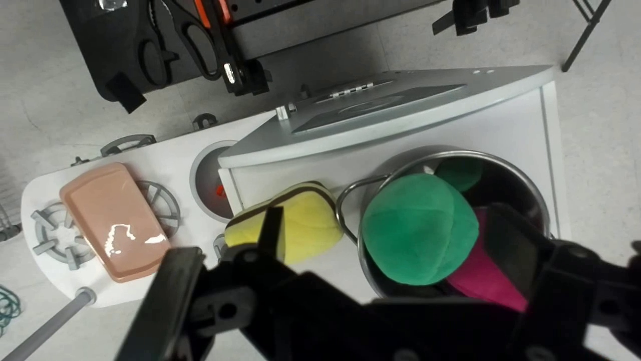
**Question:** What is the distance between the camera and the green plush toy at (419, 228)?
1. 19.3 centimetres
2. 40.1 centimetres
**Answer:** 1.

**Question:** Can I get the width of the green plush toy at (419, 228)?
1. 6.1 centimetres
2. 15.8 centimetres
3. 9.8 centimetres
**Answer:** 1.

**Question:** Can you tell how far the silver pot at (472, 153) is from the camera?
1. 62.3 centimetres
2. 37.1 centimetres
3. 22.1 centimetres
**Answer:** 3.

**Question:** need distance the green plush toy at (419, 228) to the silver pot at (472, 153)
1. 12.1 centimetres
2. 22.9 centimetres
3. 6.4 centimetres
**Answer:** 3.

